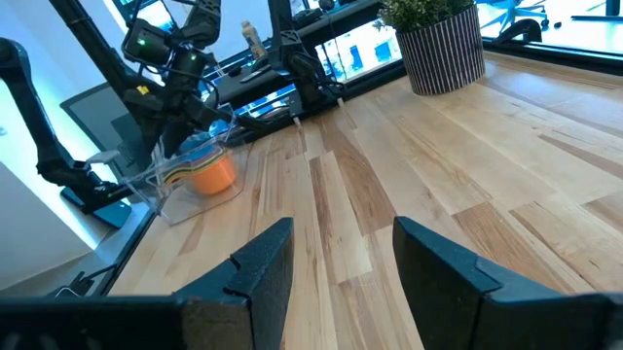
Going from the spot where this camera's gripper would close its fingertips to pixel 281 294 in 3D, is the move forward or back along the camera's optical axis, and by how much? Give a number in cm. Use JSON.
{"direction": "back", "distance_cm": 2.6}

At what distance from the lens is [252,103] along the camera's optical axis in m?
1.115

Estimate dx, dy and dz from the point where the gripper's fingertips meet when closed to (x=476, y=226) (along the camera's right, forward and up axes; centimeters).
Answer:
(13.3, 17.5, -2.6)

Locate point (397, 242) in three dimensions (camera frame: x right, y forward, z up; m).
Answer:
(0.025, 0.100, -0.021)

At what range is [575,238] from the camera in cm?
23.7

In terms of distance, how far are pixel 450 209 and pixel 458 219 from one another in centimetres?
1.6

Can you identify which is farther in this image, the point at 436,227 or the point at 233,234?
the point at 233,234

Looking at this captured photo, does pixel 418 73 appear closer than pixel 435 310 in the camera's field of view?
No

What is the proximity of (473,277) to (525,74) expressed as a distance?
1.792 feet

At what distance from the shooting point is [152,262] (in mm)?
465

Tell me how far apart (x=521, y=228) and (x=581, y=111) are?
20.0 centimetres

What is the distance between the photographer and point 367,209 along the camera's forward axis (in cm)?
36.6

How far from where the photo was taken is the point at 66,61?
272.5cm

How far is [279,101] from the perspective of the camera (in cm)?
84.4

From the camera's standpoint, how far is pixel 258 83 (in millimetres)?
1089

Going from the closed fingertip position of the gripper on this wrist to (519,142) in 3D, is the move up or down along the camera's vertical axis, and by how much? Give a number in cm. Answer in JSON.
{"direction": "up", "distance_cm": 5.8}

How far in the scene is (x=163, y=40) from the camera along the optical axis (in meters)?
0.552

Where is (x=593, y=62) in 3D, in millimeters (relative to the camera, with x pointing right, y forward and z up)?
(376, 428, 156)

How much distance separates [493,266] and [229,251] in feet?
1.245

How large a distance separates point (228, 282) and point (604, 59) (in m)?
0.555

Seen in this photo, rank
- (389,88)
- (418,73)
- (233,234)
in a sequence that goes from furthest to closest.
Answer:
1. (389,88)
2. (418,73)
3. (233,234)

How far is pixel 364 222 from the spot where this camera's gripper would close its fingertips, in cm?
24.7

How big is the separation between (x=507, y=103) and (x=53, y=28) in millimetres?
3484

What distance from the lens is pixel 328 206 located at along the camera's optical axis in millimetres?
404

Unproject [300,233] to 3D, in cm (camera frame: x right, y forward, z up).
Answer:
(-2.1, 38.0, -6.9)

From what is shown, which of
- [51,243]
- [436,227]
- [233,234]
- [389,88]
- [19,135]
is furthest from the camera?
[51,243]

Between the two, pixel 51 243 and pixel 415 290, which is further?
pixel 51 243
